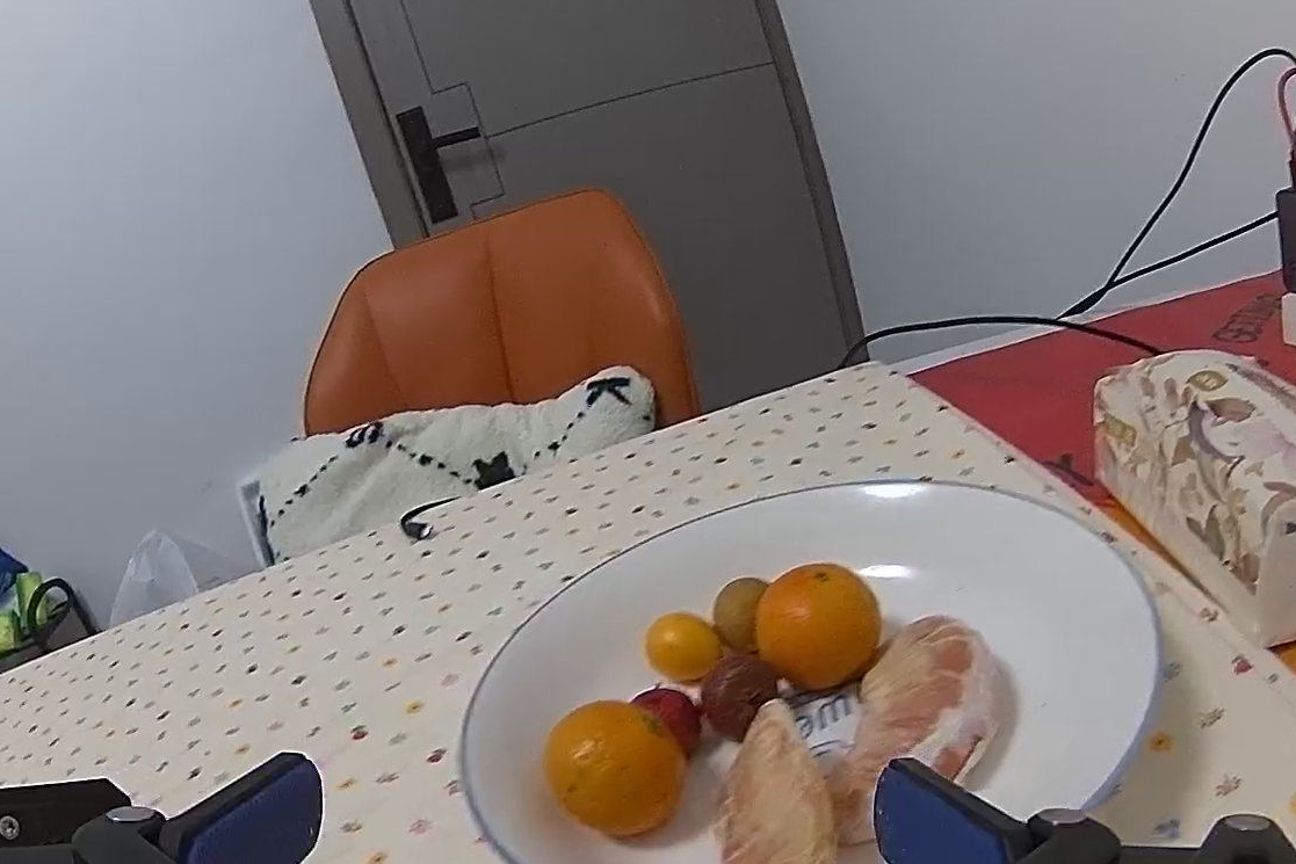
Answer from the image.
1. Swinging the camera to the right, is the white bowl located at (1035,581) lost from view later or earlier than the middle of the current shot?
Later.
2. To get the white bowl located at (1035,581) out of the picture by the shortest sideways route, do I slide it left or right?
Right.
